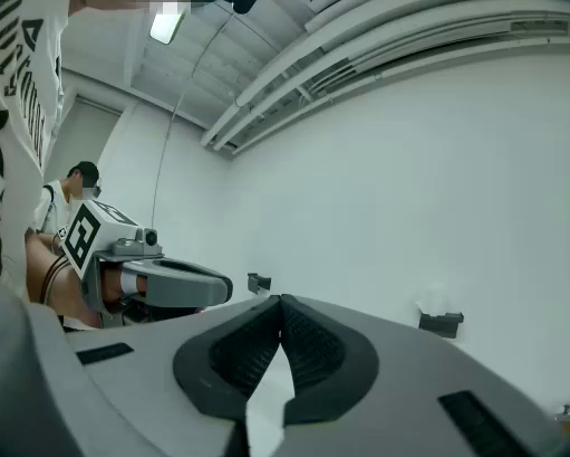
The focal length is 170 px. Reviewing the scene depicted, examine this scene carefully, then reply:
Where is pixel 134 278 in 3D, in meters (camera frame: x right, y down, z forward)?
(-0.131, 0.048, 0.116)

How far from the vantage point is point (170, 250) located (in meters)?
1.647

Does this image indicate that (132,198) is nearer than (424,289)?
No

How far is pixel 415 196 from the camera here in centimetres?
69.4

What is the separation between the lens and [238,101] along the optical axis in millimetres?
1233

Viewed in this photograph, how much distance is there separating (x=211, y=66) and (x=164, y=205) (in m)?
1.583

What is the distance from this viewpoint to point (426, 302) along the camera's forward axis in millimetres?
584

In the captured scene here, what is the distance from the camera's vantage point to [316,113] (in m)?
1.266

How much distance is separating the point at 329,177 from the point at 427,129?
65.6 cm

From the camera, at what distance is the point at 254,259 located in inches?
55.77

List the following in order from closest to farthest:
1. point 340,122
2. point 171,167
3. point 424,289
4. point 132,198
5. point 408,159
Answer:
point 424,289
point 408,159
point 340,122
point 132,198
point 171,167

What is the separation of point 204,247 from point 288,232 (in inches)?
48.19

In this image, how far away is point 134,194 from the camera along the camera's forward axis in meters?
1.416

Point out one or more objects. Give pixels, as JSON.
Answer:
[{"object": "pale roll", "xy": [435, 301]}]

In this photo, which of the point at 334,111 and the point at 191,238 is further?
the point at 191,238

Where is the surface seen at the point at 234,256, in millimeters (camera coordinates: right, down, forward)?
(-501, 286, 1649)

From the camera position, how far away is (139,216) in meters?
1.459

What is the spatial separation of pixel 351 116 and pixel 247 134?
164.2 cm
